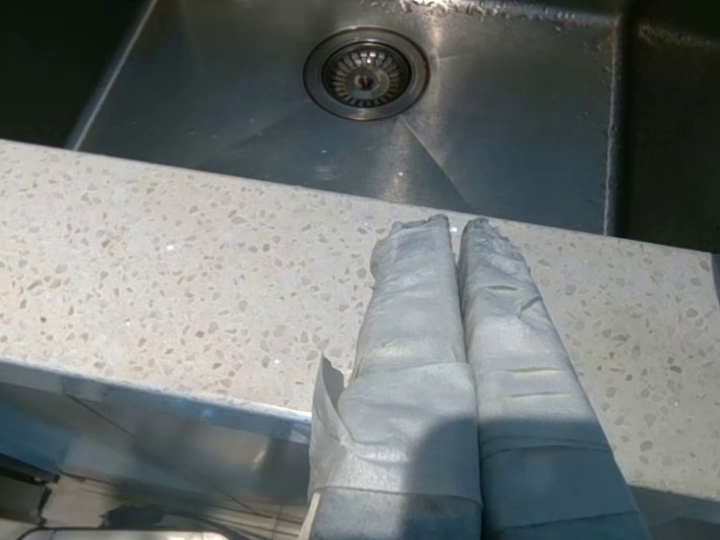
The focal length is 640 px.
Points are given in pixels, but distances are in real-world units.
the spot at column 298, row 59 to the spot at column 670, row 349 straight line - 19.3 in
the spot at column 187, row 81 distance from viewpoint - 24.3 in
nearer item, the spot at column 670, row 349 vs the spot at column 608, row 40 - The spot at column 670, row 349
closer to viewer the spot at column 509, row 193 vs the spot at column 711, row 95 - The spot at column 711, row 95
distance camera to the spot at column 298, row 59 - 24.6 in
